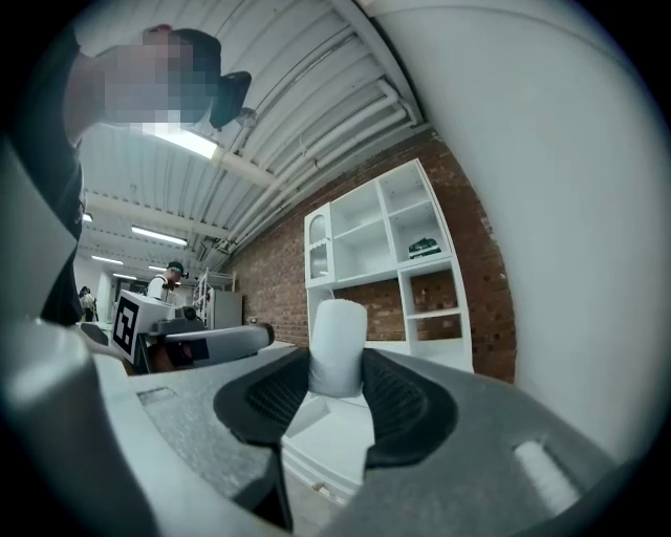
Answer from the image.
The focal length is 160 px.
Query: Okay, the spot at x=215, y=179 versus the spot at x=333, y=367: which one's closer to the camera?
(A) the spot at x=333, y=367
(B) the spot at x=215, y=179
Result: A
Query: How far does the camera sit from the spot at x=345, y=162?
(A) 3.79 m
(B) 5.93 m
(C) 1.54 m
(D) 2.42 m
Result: C
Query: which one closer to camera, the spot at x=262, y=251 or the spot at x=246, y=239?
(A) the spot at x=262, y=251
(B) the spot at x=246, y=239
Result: A
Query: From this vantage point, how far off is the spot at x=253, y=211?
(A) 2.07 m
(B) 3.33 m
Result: A
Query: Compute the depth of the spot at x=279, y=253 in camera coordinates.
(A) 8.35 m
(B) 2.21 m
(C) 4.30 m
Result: B
